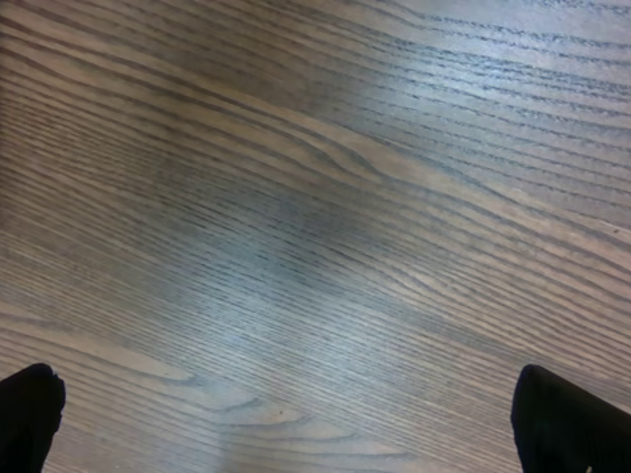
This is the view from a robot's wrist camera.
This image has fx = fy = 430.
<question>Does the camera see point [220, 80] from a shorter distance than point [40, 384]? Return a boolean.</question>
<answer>false</answer>
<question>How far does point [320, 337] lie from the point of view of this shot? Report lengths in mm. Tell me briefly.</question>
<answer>Maybe 225 millimetres.</answer>
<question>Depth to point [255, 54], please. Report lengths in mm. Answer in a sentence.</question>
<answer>The camera is 177 millimetres from point [255, 54].</answer>
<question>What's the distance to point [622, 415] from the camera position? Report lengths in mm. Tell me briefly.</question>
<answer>75 millimetres from the camera.</answer>
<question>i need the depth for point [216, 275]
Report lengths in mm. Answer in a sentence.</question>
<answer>Point [216, 275] sits about 215 millimetres away.</answer>
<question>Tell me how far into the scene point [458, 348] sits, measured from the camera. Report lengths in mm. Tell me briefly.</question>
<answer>Roughly 222 millimetres.</answer>
